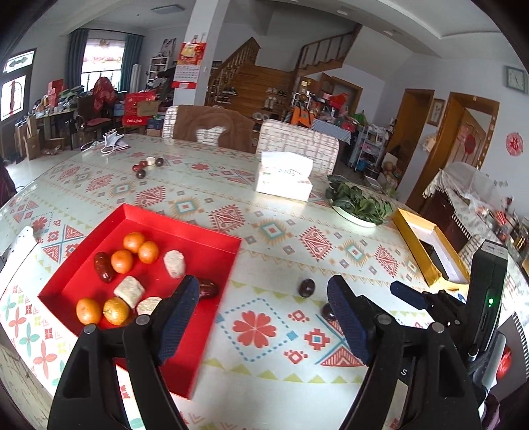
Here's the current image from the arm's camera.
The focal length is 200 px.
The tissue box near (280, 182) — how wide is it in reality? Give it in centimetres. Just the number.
7.0
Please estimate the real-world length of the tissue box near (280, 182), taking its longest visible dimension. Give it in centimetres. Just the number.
14.7
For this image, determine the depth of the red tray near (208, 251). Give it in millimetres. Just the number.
319
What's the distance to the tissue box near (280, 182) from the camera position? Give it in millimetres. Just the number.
497
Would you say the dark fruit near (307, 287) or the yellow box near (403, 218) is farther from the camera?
yellow box
